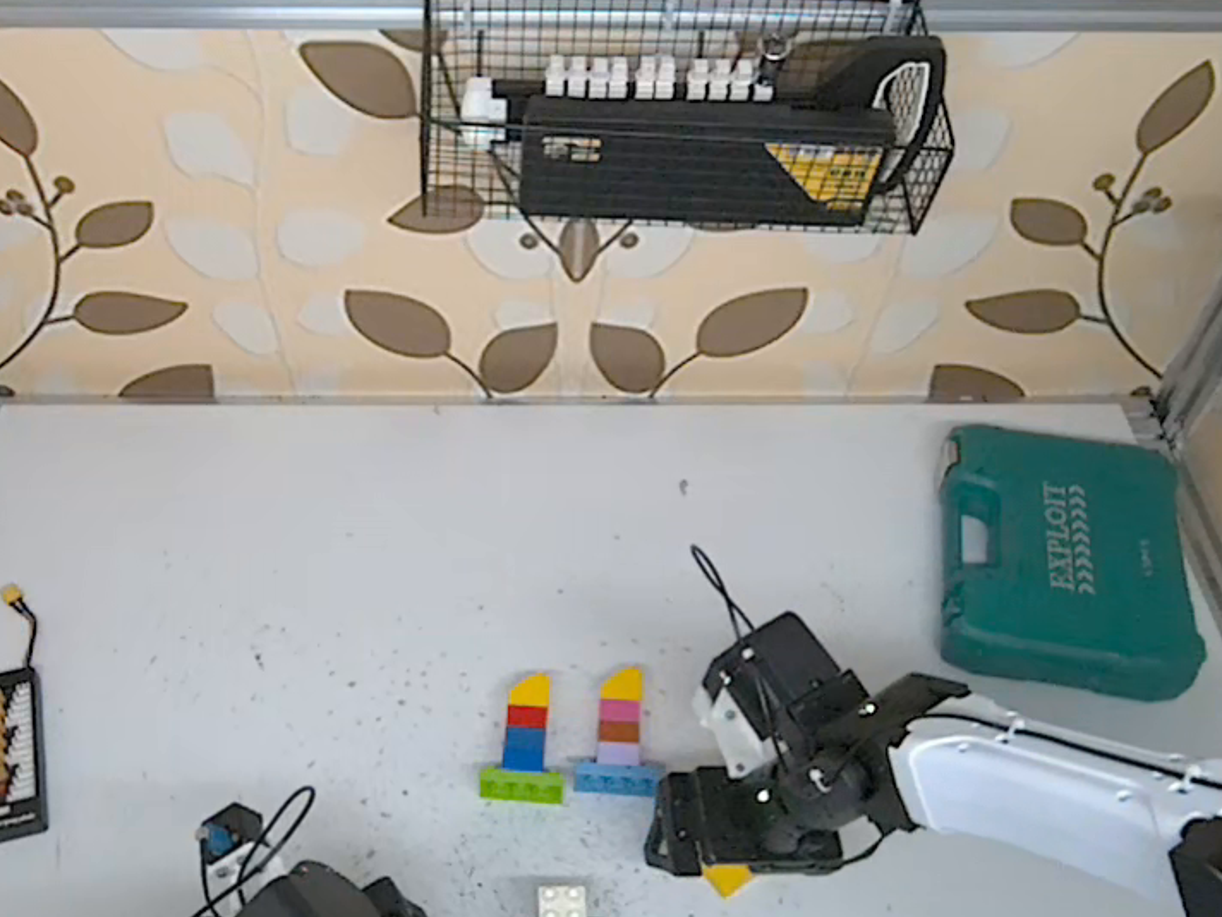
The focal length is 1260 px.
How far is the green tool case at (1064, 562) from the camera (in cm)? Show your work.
Actual span ≈ 21.3 cm
Endpoints: (937, 552), (1192, 572)
Apparent span = sqrt((1192 - 937)^2 + (572 - 552)^2) = 256 px
Distance from the camera = focal length * actual span / apparent span = 1260 * 21.3 / 256 = 104.8 cm
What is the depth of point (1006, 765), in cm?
60.0
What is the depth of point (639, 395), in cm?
125.9
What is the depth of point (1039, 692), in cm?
101.7
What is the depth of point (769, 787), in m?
0.79
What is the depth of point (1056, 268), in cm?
113.1
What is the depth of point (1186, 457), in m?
1.24
